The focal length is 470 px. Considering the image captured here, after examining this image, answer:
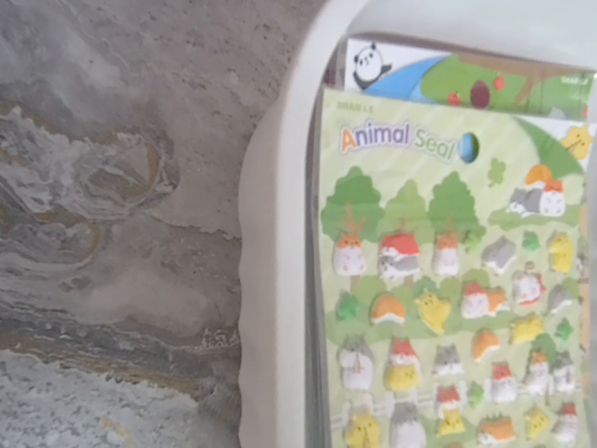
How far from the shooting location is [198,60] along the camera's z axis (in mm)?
143

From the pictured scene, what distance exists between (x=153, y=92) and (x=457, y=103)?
0.086 m

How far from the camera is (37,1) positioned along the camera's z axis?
12.6 centimetres

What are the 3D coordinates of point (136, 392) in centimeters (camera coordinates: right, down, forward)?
(-4.8, 4.7, 13.4)

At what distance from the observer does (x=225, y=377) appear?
0.145 m

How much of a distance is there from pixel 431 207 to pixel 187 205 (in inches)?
2.78

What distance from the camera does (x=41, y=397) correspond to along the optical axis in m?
0.124

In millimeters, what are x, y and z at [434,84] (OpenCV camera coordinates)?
(35, -34, 126)

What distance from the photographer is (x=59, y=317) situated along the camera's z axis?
126 mm

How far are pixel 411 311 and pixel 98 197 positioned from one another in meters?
0.091

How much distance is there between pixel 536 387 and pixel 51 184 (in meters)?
0.149

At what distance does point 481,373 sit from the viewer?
0.130 metres

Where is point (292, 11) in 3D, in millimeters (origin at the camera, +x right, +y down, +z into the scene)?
(-2, -63, 155)

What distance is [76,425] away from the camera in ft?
0.417

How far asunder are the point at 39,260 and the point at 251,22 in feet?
0.298

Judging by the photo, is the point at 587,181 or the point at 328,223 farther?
the point at 587,181

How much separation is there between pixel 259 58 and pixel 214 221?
50mm

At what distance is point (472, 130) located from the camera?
0.131 meters

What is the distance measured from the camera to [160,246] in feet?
0.451

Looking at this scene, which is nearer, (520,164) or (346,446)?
(346,446)

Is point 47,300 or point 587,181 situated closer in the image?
point 47,300
